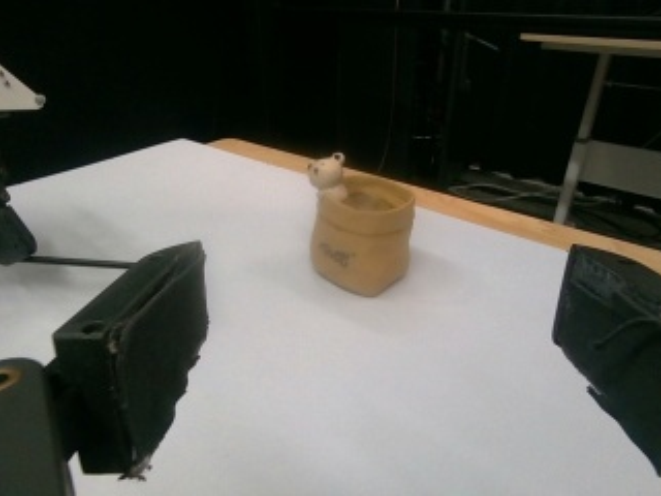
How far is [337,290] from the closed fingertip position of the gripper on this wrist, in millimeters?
260

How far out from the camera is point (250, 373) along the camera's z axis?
293mm

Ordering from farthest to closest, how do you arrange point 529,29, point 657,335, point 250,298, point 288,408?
point 529,29 → point 250,298 → point 288,408 → point 657,335

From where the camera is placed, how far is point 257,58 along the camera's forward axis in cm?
155.4

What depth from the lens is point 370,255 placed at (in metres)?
0.342

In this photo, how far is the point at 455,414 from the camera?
26.3 cm

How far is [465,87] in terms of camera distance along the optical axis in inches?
61.61

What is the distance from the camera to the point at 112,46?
1.152 meters

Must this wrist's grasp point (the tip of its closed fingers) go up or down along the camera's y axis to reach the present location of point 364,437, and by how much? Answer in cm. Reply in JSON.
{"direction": "down", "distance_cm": 9.8}

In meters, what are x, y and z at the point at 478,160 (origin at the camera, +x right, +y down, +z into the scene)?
(0.759, -0.451, 2.294)

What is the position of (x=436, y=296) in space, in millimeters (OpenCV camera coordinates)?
(86, 39, 363)

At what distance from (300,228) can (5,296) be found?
0.262 meters

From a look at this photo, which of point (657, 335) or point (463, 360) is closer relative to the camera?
point (657, 335)

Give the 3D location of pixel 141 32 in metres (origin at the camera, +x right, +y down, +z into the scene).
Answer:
(-0.510, -0.582, 1.208)

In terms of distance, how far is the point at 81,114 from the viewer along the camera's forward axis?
1146 mm

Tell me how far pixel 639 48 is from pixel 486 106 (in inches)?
45.79

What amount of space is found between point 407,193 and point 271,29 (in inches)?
53.34

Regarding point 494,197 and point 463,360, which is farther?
point 494,197

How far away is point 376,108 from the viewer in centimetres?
161.7

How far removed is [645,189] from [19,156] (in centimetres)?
181.2

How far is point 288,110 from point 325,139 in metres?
0.179

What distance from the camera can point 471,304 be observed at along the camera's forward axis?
1.159 ft

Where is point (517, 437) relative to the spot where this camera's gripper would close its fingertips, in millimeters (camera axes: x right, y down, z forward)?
(95, 98, 137)

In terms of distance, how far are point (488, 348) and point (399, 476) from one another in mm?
120

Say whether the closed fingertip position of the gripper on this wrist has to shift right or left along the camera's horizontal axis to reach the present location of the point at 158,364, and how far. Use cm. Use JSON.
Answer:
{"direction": "left", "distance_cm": 3.9}

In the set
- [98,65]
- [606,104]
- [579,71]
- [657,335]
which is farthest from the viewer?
[579,71]
